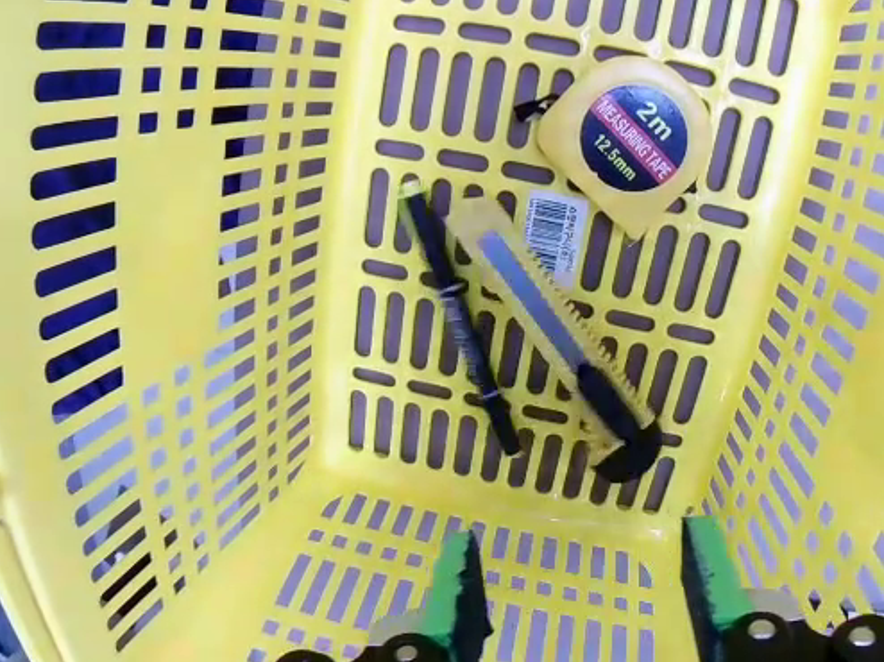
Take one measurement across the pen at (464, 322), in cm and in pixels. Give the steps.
Physical size ≈ 13.1 cm
Endpoints: (411, 180), (513, 453)
Size in pixels = √((513 − 411)² + (453 − 180)²) = 291 px
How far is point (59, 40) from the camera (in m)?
0.105
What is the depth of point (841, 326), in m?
0.200
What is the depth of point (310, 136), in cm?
23.2
